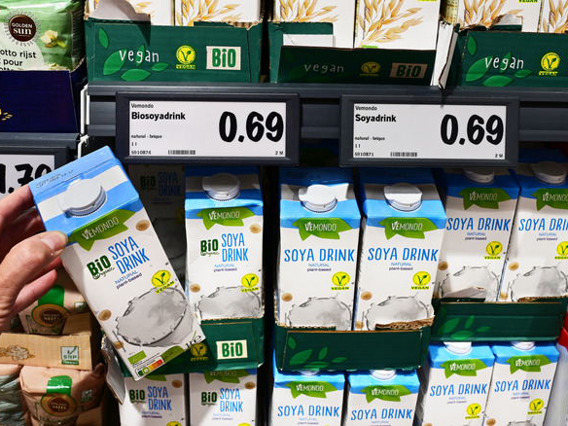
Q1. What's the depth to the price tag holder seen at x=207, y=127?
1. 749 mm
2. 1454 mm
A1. 1. 749 mm

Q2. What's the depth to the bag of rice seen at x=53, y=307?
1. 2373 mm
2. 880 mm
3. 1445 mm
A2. 2. 880 mm

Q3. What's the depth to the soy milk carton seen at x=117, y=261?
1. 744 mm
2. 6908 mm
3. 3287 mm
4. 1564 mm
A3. 1. 744 mm

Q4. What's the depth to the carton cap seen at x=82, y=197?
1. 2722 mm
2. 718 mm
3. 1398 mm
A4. 2. 718 mm

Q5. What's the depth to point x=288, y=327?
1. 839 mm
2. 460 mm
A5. 1. 839 mm

